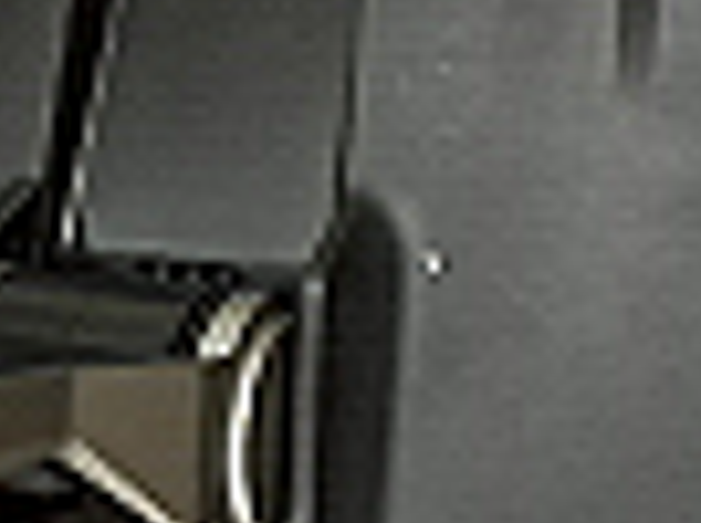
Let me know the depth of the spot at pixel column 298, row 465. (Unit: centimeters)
43.9cm
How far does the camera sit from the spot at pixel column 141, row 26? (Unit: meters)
0.586m
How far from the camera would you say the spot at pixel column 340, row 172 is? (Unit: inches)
20.0in
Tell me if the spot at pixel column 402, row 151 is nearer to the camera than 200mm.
no
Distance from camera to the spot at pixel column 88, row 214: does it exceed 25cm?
yes
